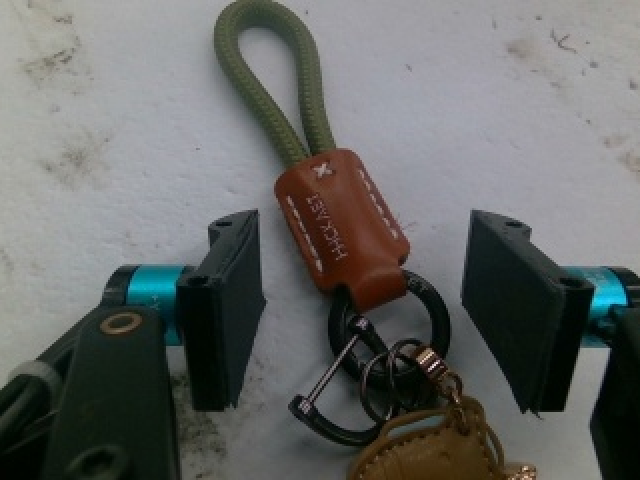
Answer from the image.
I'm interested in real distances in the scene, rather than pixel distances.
spatial distance the spot at <443, 201> to the spot at <451, 447> = 61mm
depth order the spot at <451, 447> vs the spot at <553, 153> - farther = the spot at <553, 153>
the spot at <141, 165> camera range = 117mm
line length the spot at <553, 153> to the spot at <79, 411> = 131mm
the spot at <355, 251> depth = 98mm
the spot at <41, 191> / the spot at <355, 251> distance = 83mm
the spot at <443, 201> depth value = 117mm
